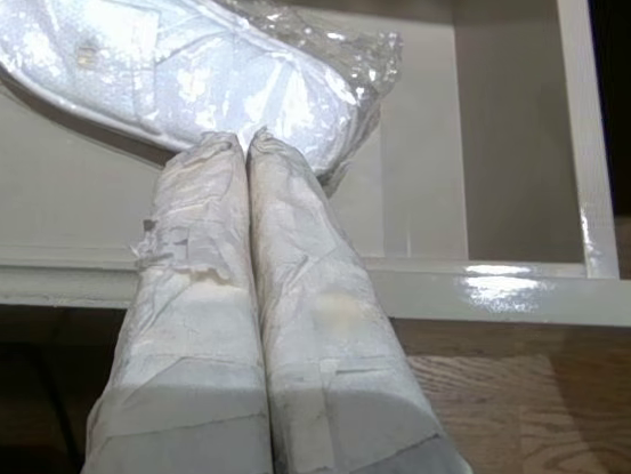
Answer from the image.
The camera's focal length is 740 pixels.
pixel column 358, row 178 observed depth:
52.2 centimeters
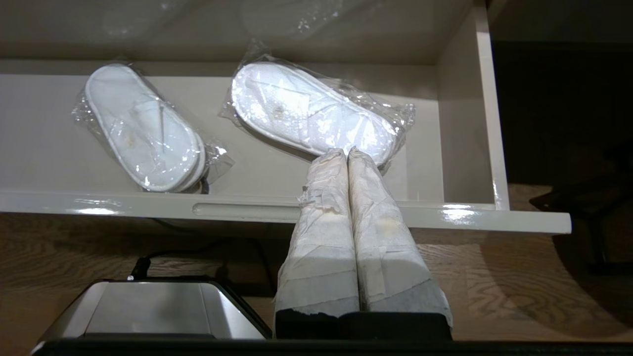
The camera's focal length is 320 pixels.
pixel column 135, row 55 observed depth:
55.0 centimeters
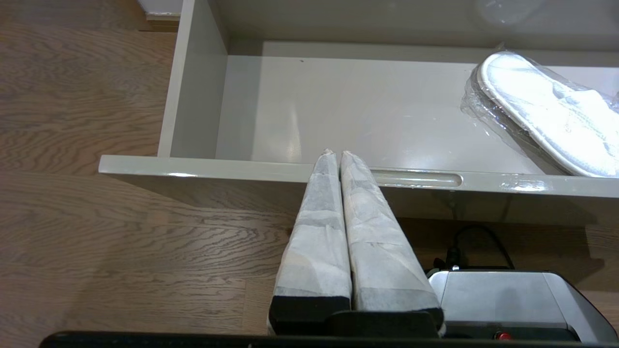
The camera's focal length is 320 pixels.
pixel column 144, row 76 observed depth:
99.7 centimeters
